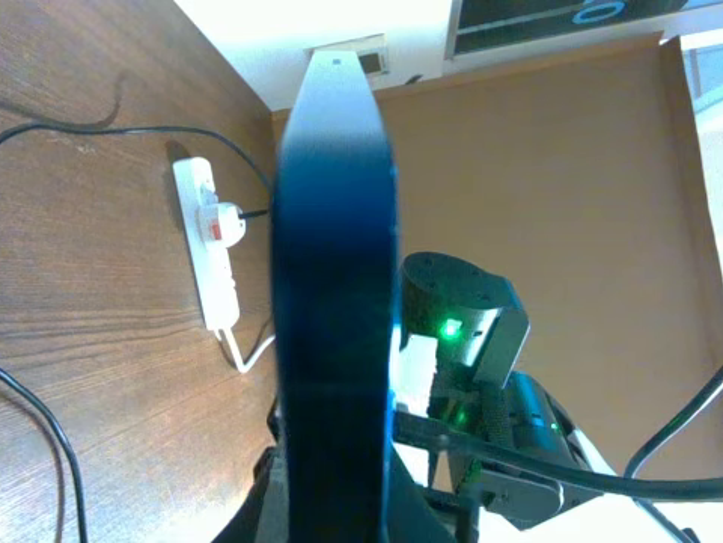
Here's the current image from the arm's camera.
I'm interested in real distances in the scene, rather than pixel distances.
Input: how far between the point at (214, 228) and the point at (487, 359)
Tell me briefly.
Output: 382 millimetres or so.
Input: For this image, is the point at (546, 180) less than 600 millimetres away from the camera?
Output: No.
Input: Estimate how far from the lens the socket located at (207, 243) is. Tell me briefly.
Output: The camera is 561 millimetres from the socket located at (207, 243).
